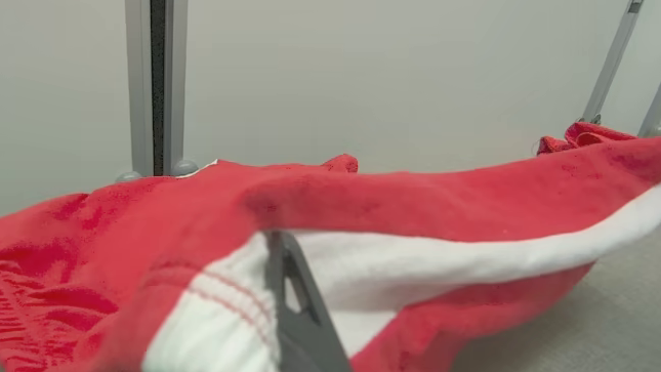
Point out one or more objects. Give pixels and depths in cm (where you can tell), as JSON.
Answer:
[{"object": "white band", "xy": [217, 342]}, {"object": "garment", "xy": [51, 270], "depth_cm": 19.3}]

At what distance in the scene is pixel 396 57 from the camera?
86.8cm

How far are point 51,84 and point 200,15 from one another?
0.21 meters

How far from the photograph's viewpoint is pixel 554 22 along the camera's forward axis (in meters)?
1.03

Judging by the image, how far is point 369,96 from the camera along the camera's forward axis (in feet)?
2.88

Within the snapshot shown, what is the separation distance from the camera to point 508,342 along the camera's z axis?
0.26 metres

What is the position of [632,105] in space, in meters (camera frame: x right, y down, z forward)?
(0.655, -0.173, 1.167)

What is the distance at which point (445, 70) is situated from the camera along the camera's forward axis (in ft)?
3.09

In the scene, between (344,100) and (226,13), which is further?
(344,100)

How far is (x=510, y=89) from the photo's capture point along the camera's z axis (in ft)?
3.49

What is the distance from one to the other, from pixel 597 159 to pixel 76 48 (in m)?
0.56

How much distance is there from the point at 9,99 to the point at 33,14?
0.10 meters

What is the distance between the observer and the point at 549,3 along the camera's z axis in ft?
3.29

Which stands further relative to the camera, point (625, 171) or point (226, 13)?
point (226, 13)

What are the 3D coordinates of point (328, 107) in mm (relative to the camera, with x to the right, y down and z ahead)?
(-6, -128, 841)

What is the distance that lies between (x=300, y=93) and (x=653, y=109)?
796mm

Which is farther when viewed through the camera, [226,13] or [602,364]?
[226,13]

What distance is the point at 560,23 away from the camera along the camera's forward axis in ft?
3.43
